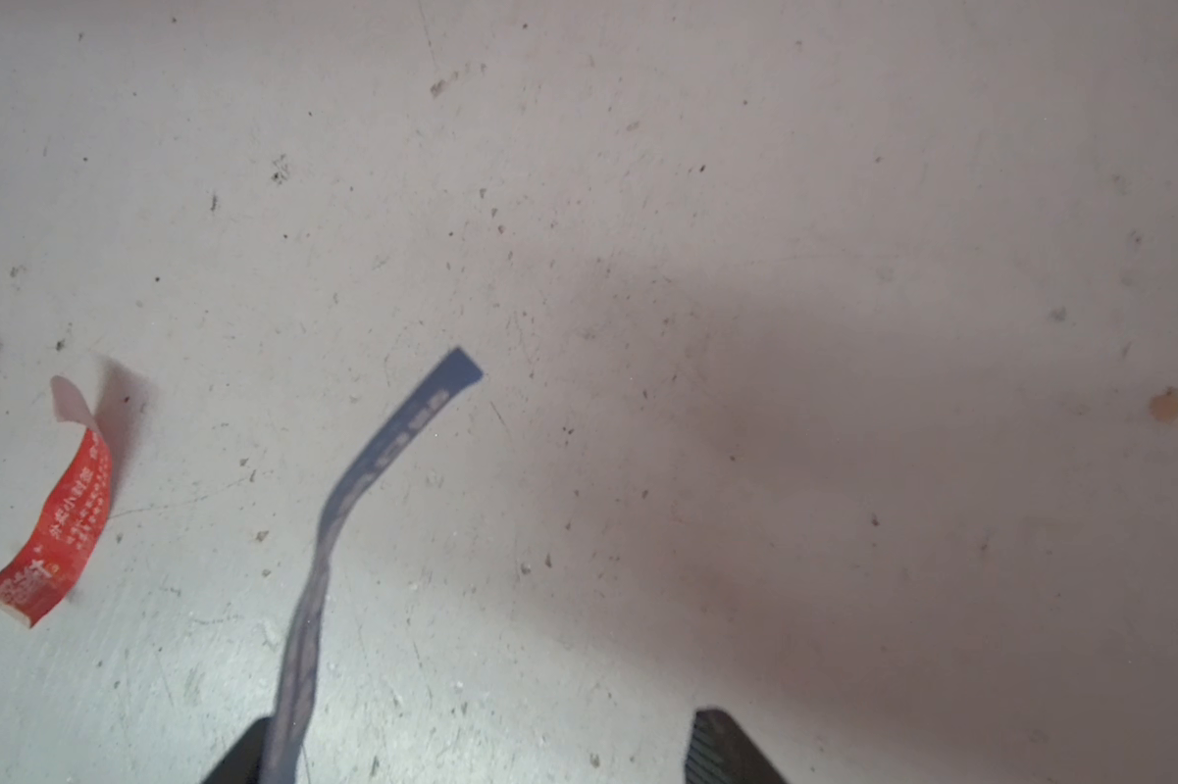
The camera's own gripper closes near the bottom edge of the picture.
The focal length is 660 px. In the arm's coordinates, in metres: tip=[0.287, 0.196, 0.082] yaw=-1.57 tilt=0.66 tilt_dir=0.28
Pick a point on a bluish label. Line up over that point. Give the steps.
Bluish label: pixel (316, 603)
Where the gripper would land: (558, 640)
Gap right in the image: about -0.067 m
Gap up in the image: about 0.006 m
Image right, in the arm's axes = (cos(yaw), sin(yaw)) = (cos(-1.57), sin(-1.57)) = (0.001, -1.000)
Image up, in the arm's axes = (-sin(yaw), cos(yaw)) = (1.000, 0.001)
Move = gap right * image right + gap up * image up = -0.067 * (0.001, -1.000) + 0.006 * (1.000, 0.001) = (0.006, 0.067) m
Goal = tip + move = (0.287, 0.196) + (0.006, 0.067) = (0.293, 0.263) m
Length of the move = sqrt(0.006^2 + 0.067^2) = 0.067 m
Lined up to begin with (within 0.02 m)? 0.067 >= 0.02, so no
